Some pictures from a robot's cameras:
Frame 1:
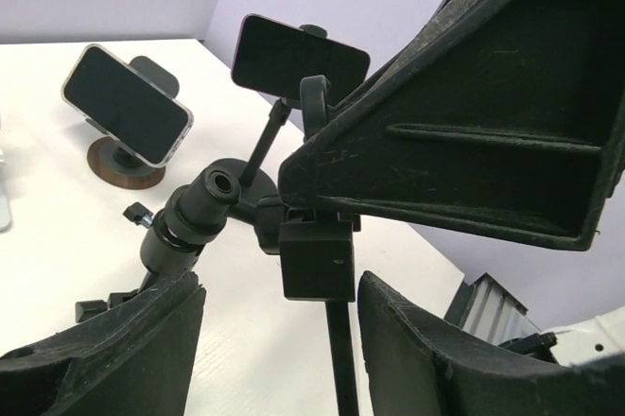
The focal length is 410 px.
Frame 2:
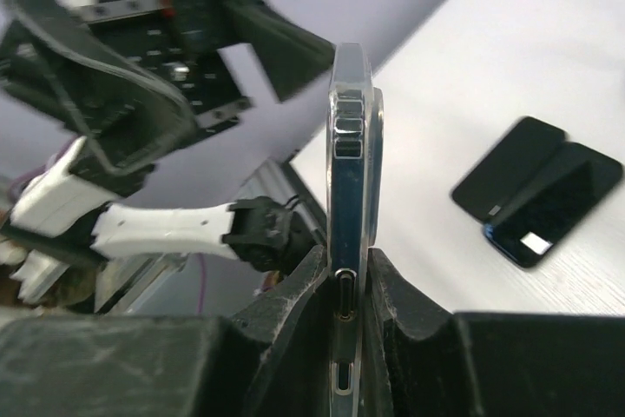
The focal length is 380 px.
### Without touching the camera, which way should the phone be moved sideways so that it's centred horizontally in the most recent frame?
Left

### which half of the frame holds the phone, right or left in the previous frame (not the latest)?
Left

